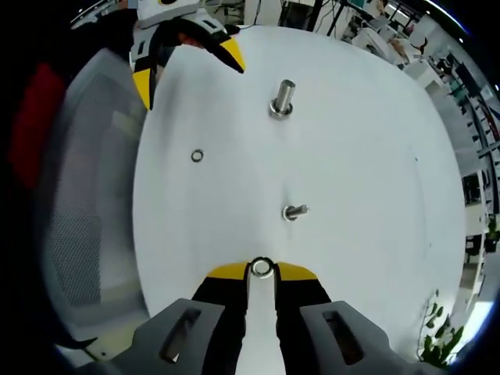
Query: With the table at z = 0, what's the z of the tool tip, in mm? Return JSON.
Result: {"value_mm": 76}
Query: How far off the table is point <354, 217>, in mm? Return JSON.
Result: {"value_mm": 0}
